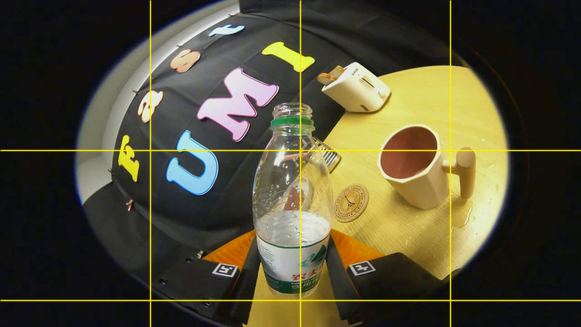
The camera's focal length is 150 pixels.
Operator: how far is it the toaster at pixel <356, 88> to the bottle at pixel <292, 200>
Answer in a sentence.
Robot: The toaster at pixel <356, 88> and the bottle at pixel <292, 200> sit about 17.6 inches from each other.
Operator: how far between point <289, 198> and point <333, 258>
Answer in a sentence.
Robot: The actual distance between point <289, 198> and point <333, 258> is close to 2.5 inches.
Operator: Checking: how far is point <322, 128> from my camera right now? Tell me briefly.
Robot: The range from the camera to point <322, 128> is 26.1 inches.
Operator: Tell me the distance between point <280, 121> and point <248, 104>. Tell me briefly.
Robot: From point <280, 121> to point <248, 104> it is 23.3 inches.
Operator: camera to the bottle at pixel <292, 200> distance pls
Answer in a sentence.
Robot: Looking through the camera, the bottle at pixel <292, 200> is about 3.7 inches away.
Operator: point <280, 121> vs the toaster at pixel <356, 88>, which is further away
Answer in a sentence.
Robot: Between point <280, 121> and the toaster at pixel <356, 88>, the object deeper in the scene is the toaster at pixel <356, 88>.
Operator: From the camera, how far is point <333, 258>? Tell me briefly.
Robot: Point <333, 258> has a depth from the camera of 3.4 inches.
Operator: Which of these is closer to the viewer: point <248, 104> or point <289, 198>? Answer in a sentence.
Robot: Of point <289, 198> and point <248, 104>, the one nearer the lens is point <289, 198>.
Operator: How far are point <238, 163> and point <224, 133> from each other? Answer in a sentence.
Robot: Measured point to point, point <238, 163> and point <224, 133> are 6.8 inches apart.
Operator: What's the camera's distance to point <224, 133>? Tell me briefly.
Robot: Looking through the camera, point <224, 133> is about 23.5 inches away.
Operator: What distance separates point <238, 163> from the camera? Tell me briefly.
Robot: The z-distance from the camera to point <238, 163> is 25.6 inches.
